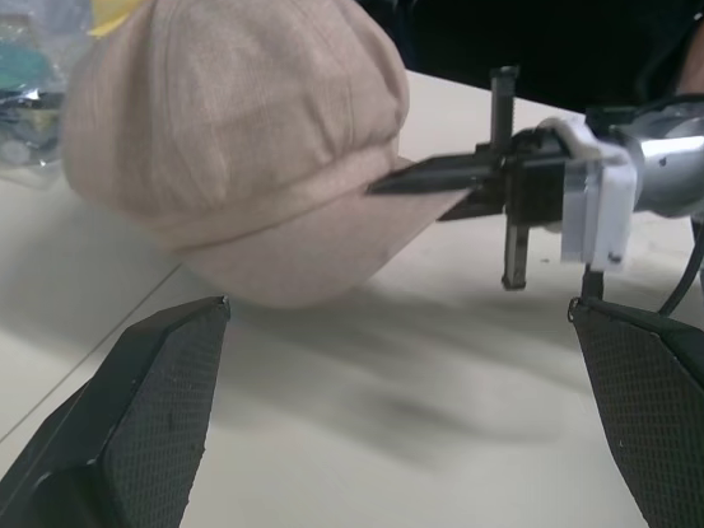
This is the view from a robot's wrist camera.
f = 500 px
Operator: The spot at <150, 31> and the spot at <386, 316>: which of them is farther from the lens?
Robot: spot at <386, 316>
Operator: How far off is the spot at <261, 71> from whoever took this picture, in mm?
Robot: 220
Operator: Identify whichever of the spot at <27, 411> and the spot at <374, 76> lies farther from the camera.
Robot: spot at <27, 411>
